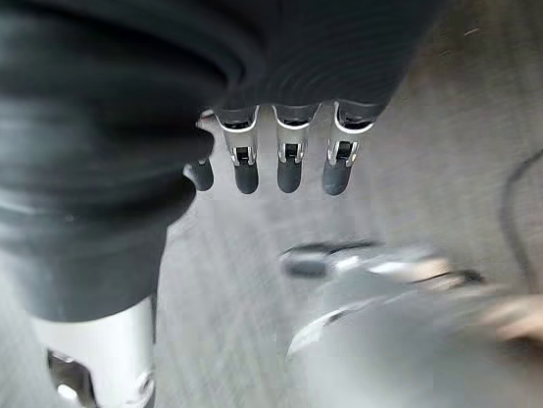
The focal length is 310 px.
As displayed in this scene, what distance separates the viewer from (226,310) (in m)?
0.682

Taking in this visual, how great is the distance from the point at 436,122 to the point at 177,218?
65.2 centimetres

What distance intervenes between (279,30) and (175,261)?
0.683 m

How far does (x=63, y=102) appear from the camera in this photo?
0.044m

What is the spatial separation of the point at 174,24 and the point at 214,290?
0.682 metres

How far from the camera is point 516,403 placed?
0.484 ft

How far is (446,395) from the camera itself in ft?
0.540

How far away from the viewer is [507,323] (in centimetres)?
20.0

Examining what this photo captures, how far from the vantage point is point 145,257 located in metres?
0.061

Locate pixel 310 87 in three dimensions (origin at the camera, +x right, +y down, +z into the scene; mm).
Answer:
(11, -34, 94)

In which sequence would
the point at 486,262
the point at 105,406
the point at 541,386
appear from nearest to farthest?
the point at 105,406, the point at 541,386, the point at 486,262

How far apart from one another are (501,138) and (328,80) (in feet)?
2.148

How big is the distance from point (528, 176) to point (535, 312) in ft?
1.654

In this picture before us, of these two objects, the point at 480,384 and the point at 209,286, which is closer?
the point at 480,384

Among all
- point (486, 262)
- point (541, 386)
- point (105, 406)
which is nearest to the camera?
point (105, 406)

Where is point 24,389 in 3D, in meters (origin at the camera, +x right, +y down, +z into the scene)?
(-0.610, 0.457, 0.700)

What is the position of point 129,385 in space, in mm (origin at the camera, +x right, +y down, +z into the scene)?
(-28, 36, 57)

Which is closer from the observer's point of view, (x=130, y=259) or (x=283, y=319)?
(x=130, y=259)

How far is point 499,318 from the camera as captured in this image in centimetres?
20.4

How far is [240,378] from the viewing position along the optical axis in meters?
0.686

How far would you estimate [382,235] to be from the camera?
62.8 cm

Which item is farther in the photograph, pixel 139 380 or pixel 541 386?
pixel 541 386

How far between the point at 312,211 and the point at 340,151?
0.466 metres
